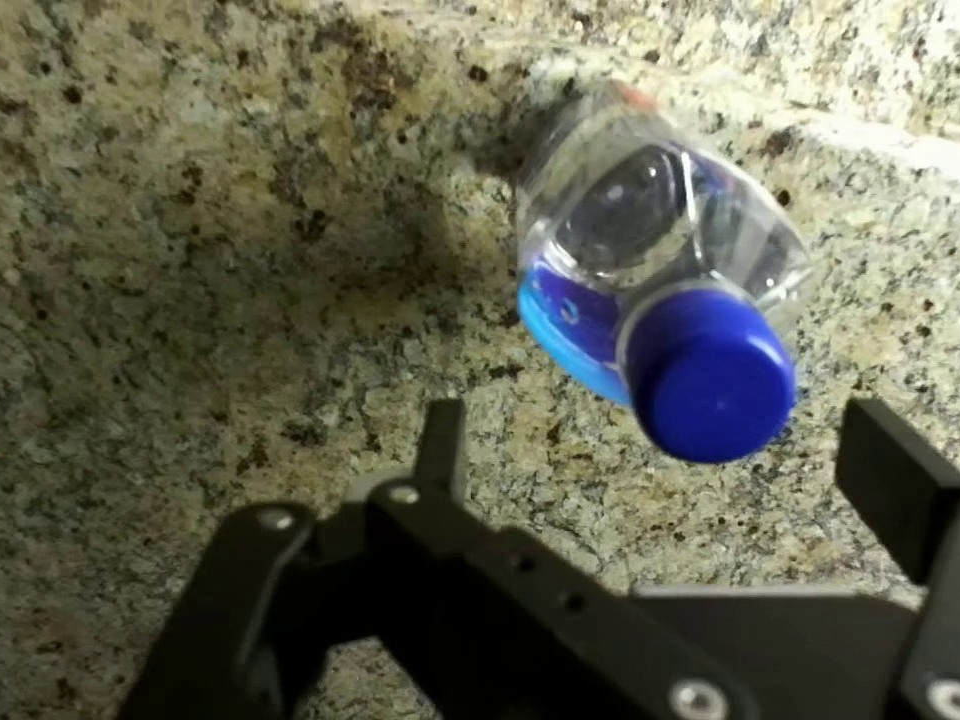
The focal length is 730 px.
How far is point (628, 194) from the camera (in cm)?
17.4
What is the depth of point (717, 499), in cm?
37.3
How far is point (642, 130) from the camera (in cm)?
18.7
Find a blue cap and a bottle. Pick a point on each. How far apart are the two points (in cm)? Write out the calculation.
Blue cap: at (710, 373), depth ≈ 13.1 cm
Bottle: at (661, 256), depth ≈ 16.6 cm
Difference across the image ≈ 2.6 cm
Depth difference = 16.6 - 13.1 = 3.5 cm
Total distance = sqrt(difference across the image^2 + depth difference^2) = sqrt(2.6^2 + 3.5^2) = 4.4 cm
